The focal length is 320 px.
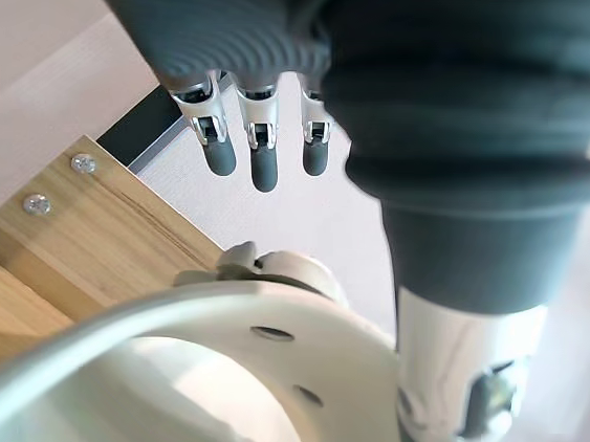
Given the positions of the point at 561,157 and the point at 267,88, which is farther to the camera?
the point at 267,88

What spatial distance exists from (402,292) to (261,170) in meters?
0.107

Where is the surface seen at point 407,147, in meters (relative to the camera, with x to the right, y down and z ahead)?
(0.018, -0.012, 0.050)

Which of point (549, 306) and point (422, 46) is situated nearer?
point (422, 46)

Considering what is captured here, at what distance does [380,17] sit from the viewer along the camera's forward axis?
0.046m

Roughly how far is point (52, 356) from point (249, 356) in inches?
1.73

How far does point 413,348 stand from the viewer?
0.062 metres

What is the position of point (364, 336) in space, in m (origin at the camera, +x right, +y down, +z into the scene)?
(0.017, 0.028, 0.076)

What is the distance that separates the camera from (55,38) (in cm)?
18.2

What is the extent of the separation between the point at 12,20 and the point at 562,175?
0.264m

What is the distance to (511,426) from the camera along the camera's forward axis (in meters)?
0.276

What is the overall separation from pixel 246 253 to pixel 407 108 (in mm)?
71

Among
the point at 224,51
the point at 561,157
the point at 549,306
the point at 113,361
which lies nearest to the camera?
the point at 561,157

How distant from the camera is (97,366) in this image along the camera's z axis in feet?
0.301

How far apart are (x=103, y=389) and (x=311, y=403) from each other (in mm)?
63

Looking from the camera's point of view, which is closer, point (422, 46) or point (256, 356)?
point (422, 46)

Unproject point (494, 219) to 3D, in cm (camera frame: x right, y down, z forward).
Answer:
(2.9, 0.0, 4.7)

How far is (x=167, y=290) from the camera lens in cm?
8.3

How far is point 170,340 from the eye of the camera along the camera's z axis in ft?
0.313

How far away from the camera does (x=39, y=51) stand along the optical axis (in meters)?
0.177

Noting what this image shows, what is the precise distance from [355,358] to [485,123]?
62mm

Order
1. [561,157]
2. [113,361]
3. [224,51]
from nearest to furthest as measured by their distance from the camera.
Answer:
1. [561,157]
2. [224,51]
3. [113,361]

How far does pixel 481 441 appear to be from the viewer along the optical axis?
0.062m
